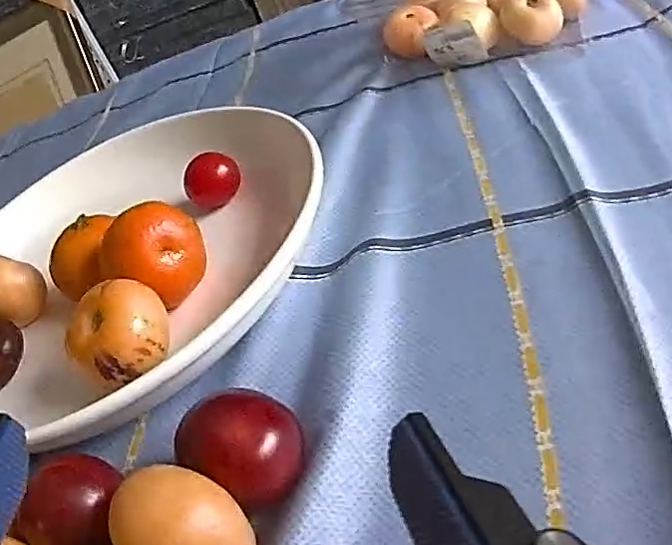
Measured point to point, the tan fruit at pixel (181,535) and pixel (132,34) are 141.3 cm apart.
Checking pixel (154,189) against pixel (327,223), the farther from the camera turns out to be pixel (154,189).
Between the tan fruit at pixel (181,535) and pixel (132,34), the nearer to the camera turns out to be the tan fruit at pixel (181,535).
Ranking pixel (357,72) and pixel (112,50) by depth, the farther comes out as pixel (112,50).
